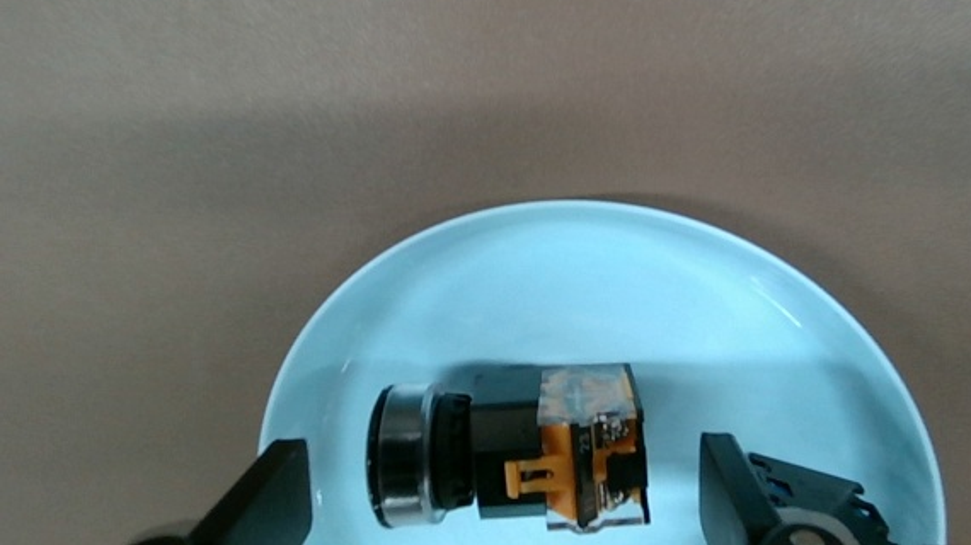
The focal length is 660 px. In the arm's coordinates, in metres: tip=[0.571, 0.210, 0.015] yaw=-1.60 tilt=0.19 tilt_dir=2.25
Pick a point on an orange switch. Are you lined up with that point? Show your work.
Orange switch: at (510, 448)
Where the gripper would land: (509, 449)
Gap right in the picture: about 0.003 m
Gap up in the picture: about 0.007 m
Picture right, in the arm's axes = (cos(yaw), sin(yaw)) = (cos(-1.60), sin(-1.60)) = (-0.029, -1.000)
Picture up, in the arm's axes = (-sin(yaw), cos(yaw)) = (1.000, -0.029)
Move = gap right * picture right + gap up * picture up = 0.003 * (-0.029, -1.000) + 0.007 * (1.000, -0.029) = (0.007, -0.003) m
New position = tip + move = (0.571, 0.210) + (0.007, -0.003) = (0.578, 0.207) m
Distance to move = sqrt(0.007^2 + (-0.003)^2) = 0.008 m
Lined up (within 0.02 m)? 0.008 < 0.02, so yes
